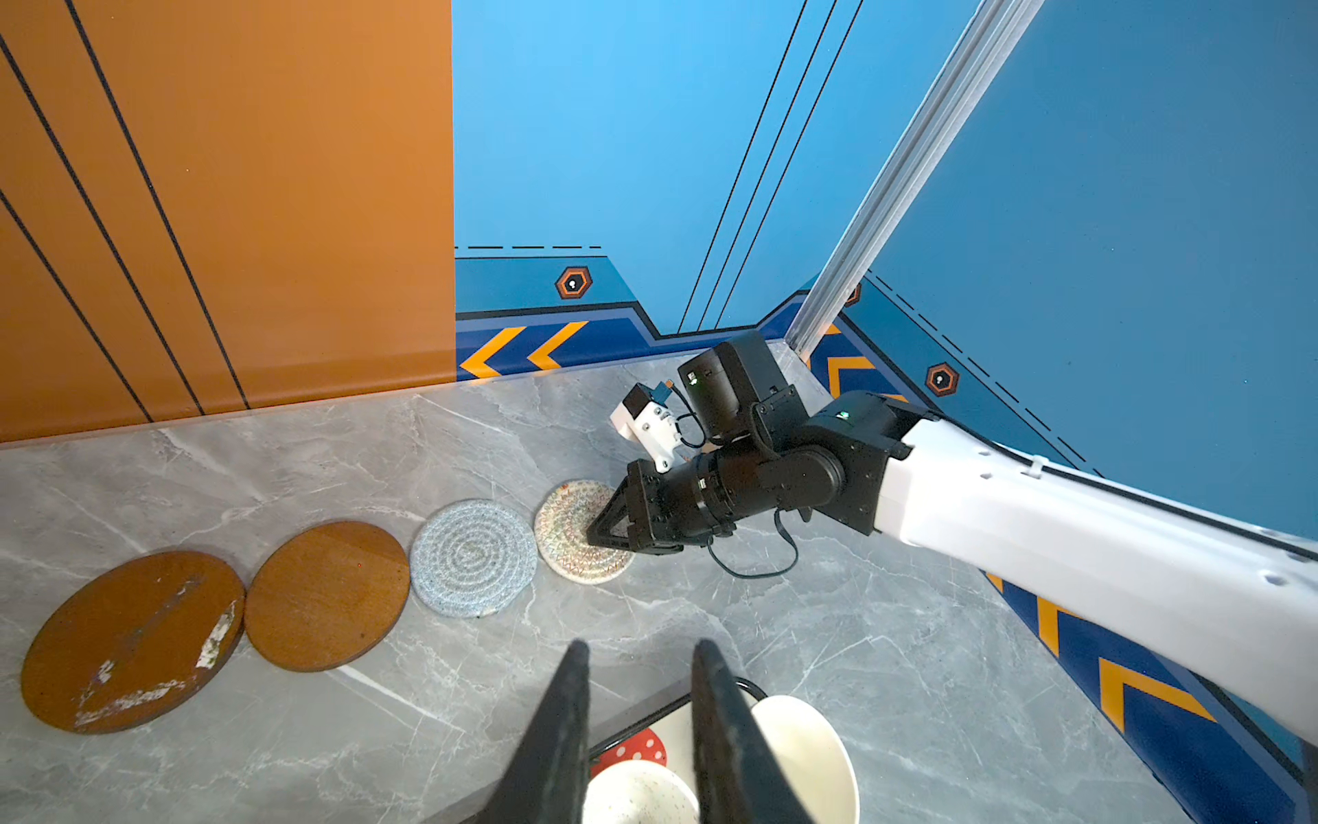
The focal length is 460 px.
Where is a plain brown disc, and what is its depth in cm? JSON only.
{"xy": [329, 594], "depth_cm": 36.2}
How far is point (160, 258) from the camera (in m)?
0.36
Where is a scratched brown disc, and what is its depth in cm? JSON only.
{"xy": [132, 641], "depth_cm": 31.1}
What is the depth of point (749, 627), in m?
0.45
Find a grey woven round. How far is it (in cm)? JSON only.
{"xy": [473, 558], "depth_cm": 41.3}
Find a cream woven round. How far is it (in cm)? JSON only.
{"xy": [571, 546], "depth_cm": 44.8}
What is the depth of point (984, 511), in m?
0.23
